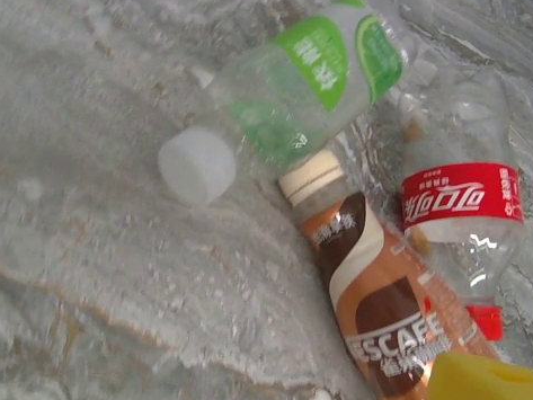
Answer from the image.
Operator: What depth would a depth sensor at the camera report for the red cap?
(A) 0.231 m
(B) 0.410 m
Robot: A
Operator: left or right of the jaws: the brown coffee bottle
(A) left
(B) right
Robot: B
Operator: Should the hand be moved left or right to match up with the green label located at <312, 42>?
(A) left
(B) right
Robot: B
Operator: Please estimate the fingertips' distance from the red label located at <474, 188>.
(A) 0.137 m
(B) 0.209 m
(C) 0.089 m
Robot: B
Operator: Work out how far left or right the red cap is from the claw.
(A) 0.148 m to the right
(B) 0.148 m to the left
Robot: A
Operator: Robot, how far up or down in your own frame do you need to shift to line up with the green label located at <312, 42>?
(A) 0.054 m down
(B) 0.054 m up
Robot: B
